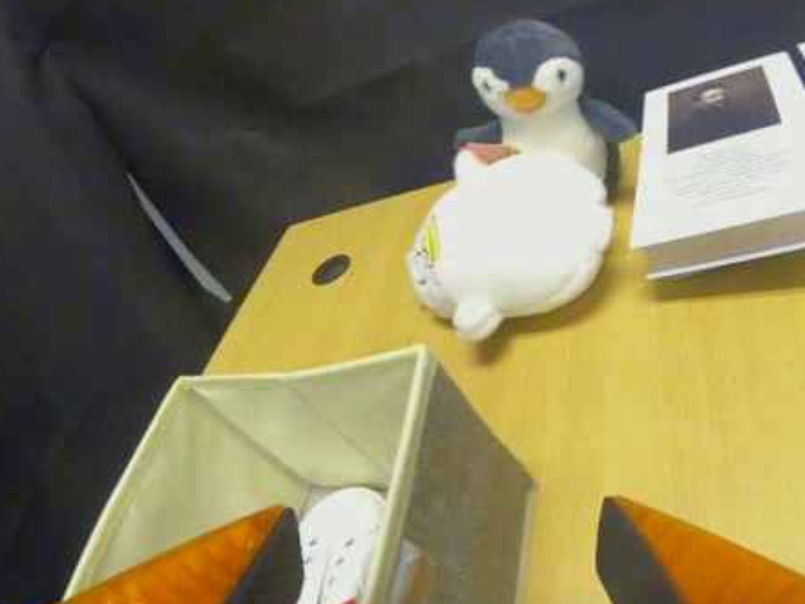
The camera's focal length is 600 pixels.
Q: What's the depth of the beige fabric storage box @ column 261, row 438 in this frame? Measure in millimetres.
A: 386 mm
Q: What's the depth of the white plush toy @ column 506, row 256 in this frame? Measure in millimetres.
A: 463 mm
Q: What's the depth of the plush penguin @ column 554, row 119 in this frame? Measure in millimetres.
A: 525 mm
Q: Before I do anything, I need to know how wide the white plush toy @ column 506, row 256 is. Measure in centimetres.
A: 15.0 cm
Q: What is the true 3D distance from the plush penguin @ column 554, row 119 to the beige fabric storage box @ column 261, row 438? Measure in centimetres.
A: 39.7 cm
